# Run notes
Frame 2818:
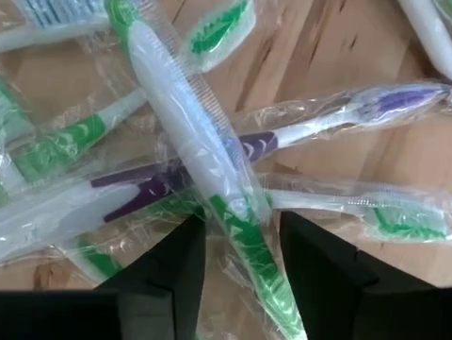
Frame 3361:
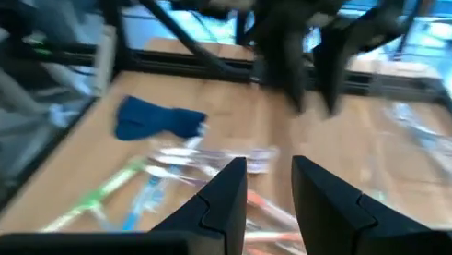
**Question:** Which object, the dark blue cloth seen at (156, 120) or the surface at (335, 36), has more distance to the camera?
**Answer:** dark blue cloth seen at (156, 120)

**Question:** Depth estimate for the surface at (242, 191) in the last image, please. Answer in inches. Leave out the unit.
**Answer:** 3.3

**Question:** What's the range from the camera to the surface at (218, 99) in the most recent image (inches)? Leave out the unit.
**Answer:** 24.7

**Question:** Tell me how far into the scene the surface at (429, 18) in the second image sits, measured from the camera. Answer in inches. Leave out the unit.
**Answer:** 122.0

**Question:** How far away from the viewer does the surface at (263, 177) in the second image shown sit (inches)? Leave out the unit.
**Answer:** 18.5

